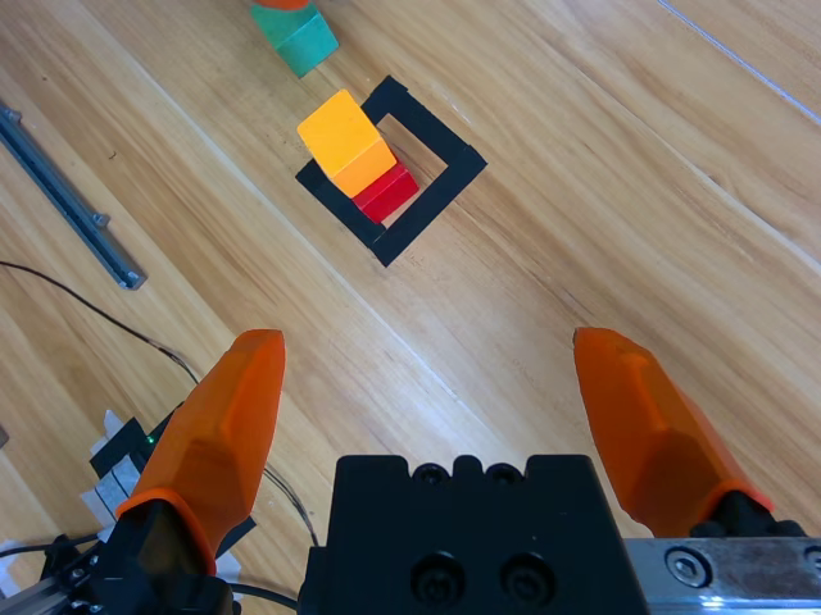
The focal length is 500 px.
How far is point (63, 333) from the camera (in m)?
0.417
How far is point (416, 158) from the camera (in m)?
0.362
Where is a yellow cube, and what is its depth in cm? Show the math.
Pixel: (343, 140)
Edge pixels: (319, 109), (373, 181)
Size in pixels = √((373 − 319)² + (181 − 109)²) = 90 px
True size ≈ 5.2 cm
Distance = focal length × true size / size in pixels = 500 × 5.2 / 90 = 28.9 cm
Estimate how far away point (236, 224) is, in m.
0.389
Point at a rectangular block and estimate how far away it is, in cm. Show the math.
Pixel: (391, 191)
Edge pixels: (364, 213), (411, 175)
Size in pixels = √((411 − 364)² + (213 − 175)²) = 60 px
True size ≈ 4.0 cm
Distance = focal length × true size / size in pixels = 500 × 4.0 / 60 = 33.3 cm
